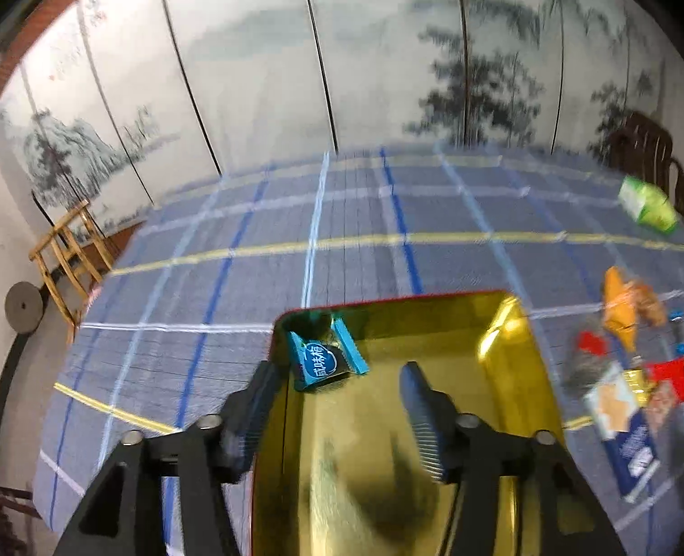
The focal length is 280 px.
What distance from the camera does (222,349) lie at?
23.0 centimetres

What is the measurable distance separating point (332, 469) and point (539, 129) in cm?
132.3

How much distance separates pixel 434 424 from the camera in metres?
0.072

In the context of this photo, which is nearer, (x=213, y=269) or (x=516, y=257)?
(x=516, y=257)

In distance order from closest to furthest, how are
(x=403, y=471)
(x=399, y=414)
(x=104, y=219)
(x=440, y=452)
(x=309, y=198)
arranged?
1. (x=440, y=452)
2. (x=403, y=471)
3. (x=399, y=414)
4. (x=309, y=198)
5. (x=104, y=219)

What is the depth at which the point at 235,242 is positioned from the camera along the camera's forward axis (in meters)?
0.341

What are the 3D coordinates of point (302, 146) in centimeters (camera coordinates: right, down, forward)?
(-14.6, -50.1, 97.1)

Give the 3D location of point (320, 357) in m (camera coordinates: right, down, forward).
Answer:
(-0.014, 0.053, 0.181)

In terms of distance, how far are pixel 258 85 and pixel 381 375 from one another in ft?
3.301

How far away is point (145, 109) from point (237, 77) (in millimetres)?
451

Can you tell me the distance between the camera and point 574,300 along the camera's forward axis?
0.210 meters

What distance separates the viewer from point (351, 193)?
38.0 cm

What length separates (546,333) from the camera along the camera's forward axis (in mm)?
195

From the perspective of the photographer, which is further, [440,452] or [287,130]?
[287,130]

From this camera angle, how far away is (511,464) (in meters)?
0.057

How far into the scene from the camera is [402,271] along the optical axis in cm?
26.6

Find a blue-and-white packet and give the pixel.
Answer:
(629, 432)

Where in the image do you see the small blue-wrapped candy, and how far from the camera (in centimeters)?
[326, 360], 18.1 centimeters

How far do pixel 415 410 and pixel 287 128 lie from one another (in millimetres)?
1047
